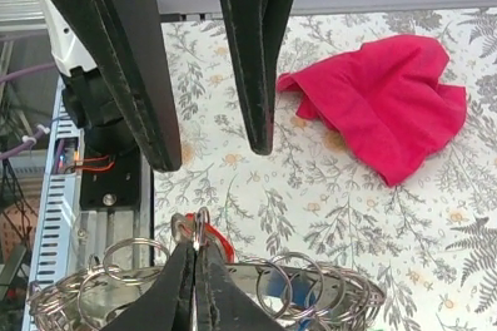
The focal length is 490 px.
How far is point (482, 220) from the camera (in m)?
0.553
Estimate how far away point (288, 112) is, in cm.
64.4
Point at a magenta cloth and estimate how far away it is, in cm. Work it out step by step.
Pixel: (379, 94)
Edge pixels: (347, 53), (428, 154)
Apparent span = √((428 - 347)² + (154 - 53)²) = 129 px
True span ≈ 15.5 cm
Distance from the camera = focal length · true span / apparent span = 490 · 15.5 / 129 = 58.9 cm
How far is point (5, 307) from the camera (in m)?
0.508
